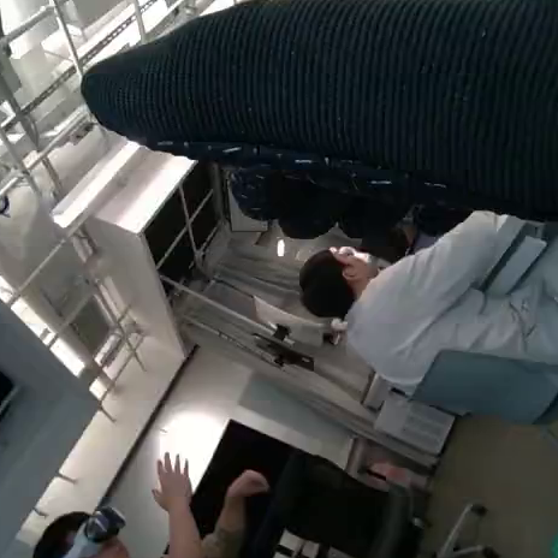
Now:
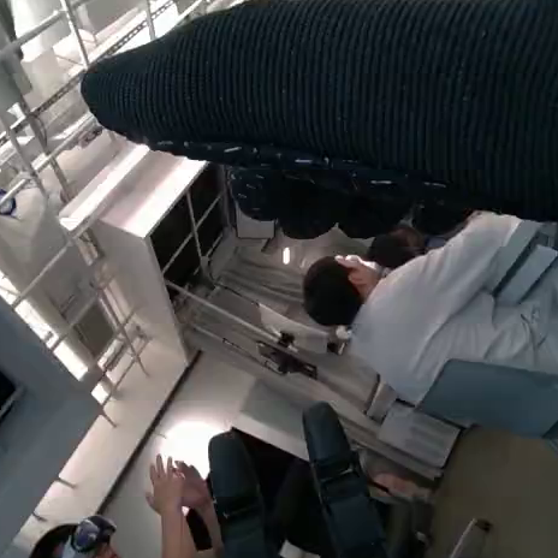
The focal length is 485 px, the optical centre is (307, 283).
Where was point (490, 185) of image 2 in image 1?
on the gripper
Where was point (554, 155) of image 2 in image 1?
on the gripper
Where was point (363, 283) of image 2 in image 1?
[357, 278]
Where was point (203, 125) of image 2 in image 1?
on the gripper
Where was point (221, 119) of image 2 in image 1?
on the gripper
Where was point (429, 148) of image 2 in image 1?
on the gripper
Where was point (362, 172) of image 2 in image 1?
on the gripper
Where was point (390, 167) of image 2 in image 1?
on the gripper
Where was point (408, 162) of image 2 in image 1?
on the gripper
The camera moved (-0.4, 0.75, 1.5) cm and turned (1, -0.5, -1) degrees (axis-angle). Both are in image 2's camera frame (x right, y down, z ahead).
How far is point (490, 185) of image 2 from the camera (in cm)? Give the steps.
Same point in image 1: it moves with the camera, so can't triangulate
Estimated depth ≈ 6.2 cm
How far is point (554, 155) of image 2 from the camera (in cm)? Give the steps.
Same point in image 1: it moves with the camera, so can't triangulate
Estimated depth ≈ 5.8 cm
